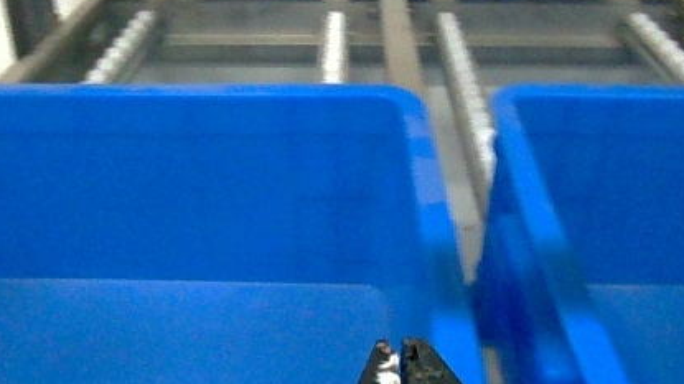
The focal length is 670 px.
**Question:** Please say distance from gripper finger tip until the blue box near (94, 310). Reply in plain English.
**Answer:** I estimate 41 cm.

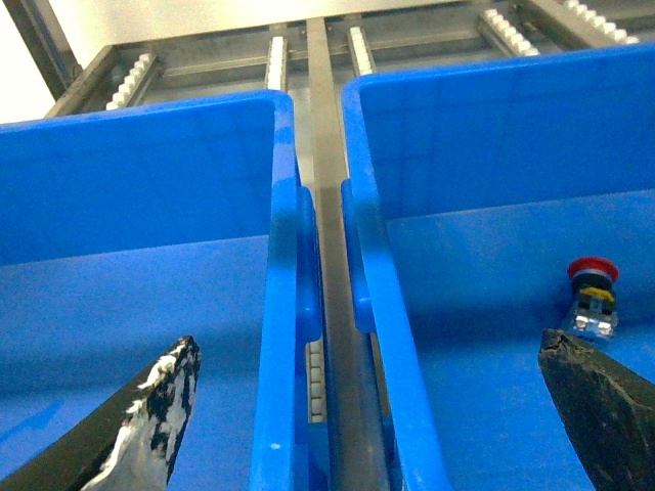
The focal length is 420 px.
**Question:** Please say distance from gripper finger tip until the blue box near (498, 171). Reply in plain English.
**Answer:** I estimate 35 cm.

